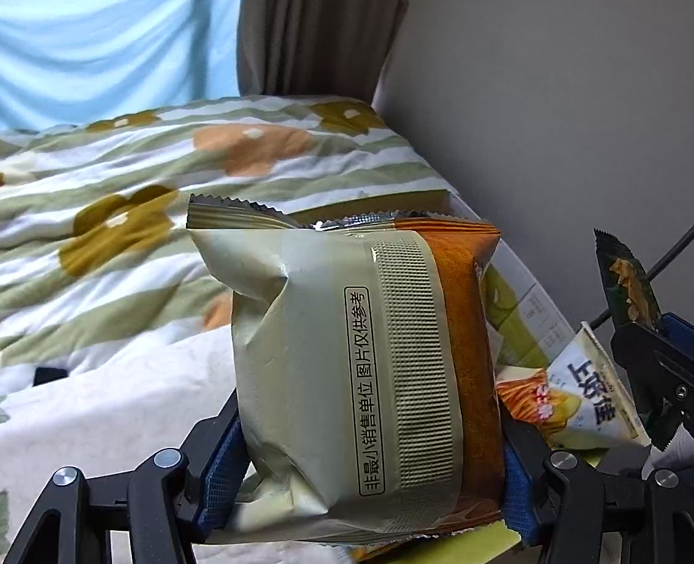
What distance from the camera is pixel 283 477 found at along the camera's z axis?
0.077 metres

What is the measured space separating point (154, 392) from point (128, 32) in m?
1.232

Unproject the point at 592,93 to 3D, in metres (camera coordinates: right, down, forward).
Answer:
(0.504, -0.398, 0.591)

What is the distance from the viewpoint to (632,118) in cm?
52.8

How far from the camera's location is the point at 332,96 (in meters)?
1.247

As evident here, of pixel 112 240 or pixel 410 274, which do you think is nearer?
pixel 410 274

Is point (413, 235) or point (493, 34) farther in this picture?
point (493, 34)

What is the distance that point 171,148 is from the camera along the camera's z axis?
2.746ft

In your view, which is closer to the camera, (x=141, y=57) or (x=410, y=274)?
(x=410, y=274)

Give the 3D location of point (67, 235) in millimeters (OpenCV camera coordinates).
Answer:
(-611, -103, 655)

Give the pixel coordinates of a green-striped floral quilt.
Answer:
[30,220]

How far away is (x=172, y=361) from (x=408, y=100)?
1139 millimetres

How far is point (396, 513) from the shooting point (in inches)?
2.77

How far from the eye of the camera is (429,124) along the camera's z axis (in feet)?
3.625

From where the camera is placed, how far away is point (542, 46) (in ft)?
2.156

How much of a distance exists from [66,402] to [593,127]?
97.6cm

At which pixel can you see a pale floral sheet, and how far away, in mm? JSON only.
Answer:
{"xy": [123, 404], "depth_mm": 316}

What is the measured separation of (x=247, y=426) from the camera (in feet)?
0.273

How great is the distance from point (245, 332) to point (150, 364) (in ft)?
1.098
